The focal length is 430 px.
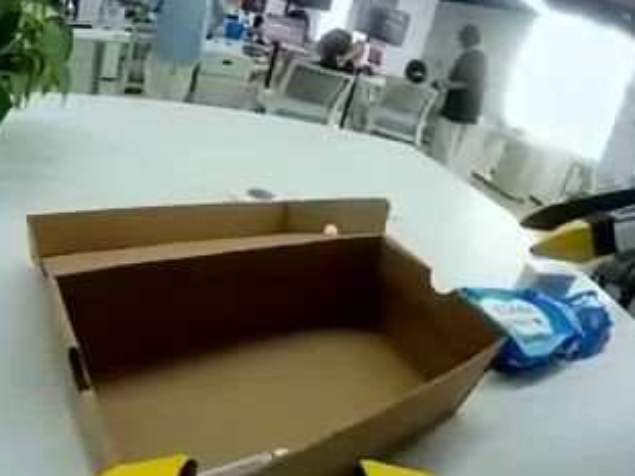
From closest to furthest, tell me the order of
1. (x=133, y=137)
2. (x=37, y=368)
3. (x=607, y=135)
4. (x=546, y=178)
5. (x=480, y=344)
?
(x=37, y=368)
(x=480, y=344)
(x=133, y=137)
(x=607, y=135)
(x=546, y=178)

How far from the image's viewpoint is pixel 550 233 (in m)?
0.304

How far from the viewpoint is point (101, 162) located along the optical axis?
0.596 m

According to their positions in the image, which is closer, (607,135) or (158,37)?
(158,37)

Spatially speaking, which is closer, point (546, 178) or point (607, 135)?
point (607, 135)

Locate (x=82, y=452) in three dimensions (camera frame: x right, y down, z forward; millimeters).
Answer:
(-143, 132, 212)

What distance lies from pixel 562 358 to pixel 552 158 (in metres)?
4.545

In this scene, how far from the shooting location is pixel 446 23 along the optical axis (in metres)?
5.443

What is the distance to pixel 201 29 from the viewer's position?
8.040 ft

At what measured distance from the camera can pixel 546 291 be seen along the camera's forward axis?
1.795ft

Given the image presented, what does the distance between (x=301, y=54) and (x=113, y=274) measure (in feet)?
8.103

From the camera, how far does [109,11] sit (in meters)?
4.239

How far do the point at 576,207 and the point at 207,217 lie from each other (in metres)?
0.367

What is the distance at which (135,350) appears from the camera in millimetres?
284

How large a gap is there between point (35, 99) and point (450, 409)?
3.430ft

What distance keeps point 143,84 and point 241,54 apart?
73.8 cm

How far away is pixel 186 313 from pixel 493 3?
20.043 feet

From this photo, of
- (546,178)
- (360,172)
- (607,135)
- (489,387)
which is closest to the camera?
(489,387)

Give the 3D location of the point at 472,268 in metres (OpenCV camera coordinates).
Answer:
(0.241, 0.045, 0.637)

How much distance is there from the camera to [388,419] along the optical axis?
0.231m

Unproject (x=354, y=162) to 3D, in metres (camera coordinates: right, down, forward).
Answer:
(0.084, -0.169, 0.958)

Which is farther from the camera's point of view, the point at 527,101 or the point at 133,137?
the point at 527,101

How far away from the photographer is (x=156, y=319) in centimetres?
28.4
